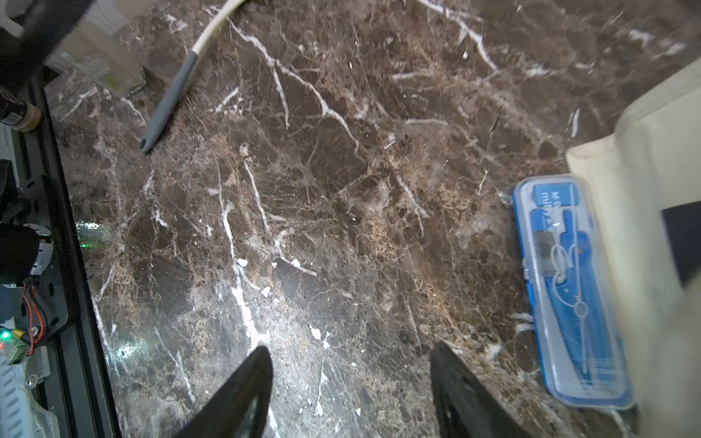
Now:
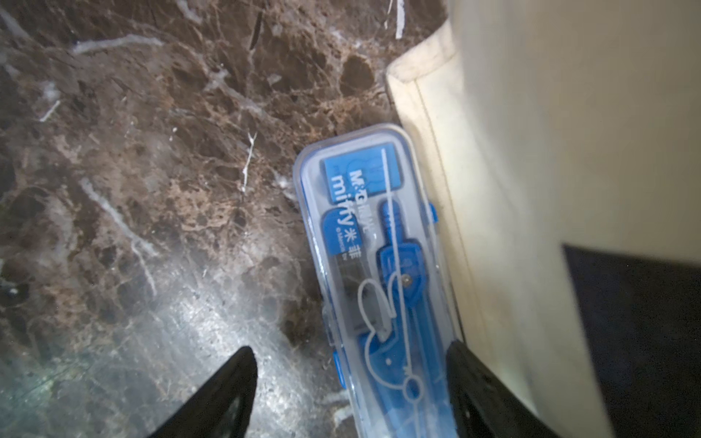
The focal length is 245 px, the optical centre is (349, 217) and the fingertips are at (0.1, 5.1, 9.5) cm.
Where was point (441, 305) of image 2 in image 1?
[600, 268]
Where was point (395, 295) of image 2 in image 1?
[573, 256]
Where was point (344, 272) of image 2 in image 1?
[543, 239]
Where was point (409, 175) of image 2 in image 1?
[583, 200]
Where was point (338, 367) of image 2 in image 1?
[530, 291]
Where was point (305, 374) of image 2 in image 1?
[500, 297]
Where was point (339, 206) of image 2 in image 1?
[542, 207]
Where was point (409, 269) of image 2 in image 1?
[581, 244]
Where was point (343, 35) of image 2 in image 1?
[541, 131]
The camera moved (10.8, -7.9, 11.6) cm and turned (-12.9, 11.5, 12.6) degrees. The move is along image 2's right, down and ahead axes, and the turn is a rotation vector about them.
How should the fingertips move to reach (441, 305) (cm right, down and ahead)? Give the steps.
Same point in image 1: (600, 268)
Lens distortion: small
With the camera's turn undone = (600, 268) rotated by (12.9, -11.5, -12.6) degrees = (515, 167)
Shift in y = 167 - 305 = -138 px
Pixels from centre = 167 - 217 = -50 px
Depth = (focal length · move down - pixels from centre · move ahead) / shift = (245 · (-7.9) - (-50) · 11.6) / (-138) = (-1935.5 - (-580)) / (-138) = -1355.5 / (-138) = 9.8 cm
Right of the camera ≈ 3.7 cm
Down from the camera ≈ 3.3 cm
Offset = (right, down, depth) - fingertips = (3.7, 3.3, 9.8) - (0.1, 5.1, 9.5) = (3.6, -1.8, 0.3) cm
Between the fingers? maybe
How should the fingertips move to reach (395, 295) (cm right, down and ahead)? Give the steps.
Same point in image 1: (573, 256)
Lens distortion: small
With the camera's turn undone = (573, 256) rotated by (12.9, -11.5, -12.6) degrees = (495, 161)
Shift in y = 161 - 295 = -134 px
Pixels from centre = 161 - 217 = -56 px
Depth = (focal length · move down - pixels from centre · move ahead) / shift = (245 · (-7.9) - (-56) · 11.6) / (-134) = (-1935.5 - (-649.6)) / (-134) = -1285.9 / (-134) = 9.6 cm
Right of the camera ≈ 1.8 cm
Down from the camera ≈ 2.9 cm
Offset = (right, down, depth) - fingertips = (1.8, 2.9, 9.6) - (0.1, 5.1, 9.5) = (1.7, -2.2, 0.1) cm
Between the fingers? no
